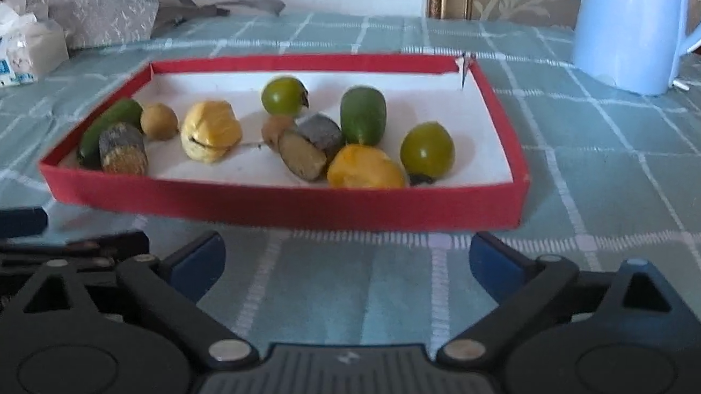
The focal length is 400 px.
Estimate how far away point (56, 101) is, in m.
0.385
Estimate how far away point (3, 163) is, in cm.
27.4
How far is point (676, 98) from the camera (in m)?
0.379
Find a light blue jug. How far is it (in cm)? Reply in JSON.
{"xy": [632, 39], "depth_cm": 37.7}
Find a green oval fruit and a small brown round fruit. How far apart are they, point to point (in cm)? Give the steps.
Green oval fruit: at (363, 104), depth ≈ 27.4 cm
Small brown round fruit: at (158, 119), depth ≈ 29.0 cm
Offset in the image plane ≈ 16.0 cm
Depth offset = 29.0 - 27.4 = 1.6 cm
Total distance = √(offset in the image plane² + depth offset²) = √(16.0² + 1.6²) = 16.1 cm
